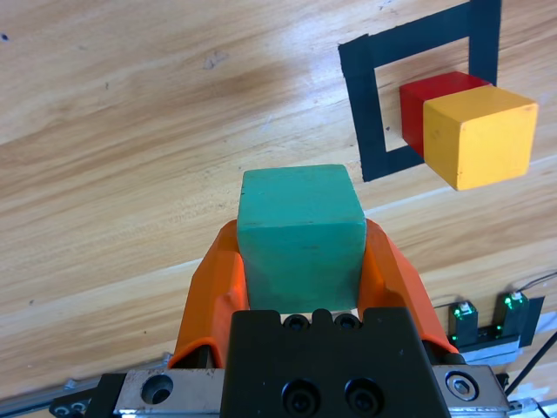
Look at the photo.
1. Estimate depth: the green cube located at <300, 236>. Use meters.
0.108 m
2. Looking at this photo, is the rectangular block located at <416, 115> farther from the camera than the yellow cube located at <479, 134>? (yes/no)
yes
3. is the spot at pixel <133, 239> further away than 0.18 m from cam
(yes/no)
yes
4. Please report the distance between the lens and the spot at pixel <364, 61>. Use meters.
0.221 m
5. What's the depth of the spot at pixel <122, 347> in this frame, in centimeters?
35.3 cm
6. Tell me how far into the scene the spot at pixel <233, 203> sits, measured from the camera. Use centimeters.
27.1 cm
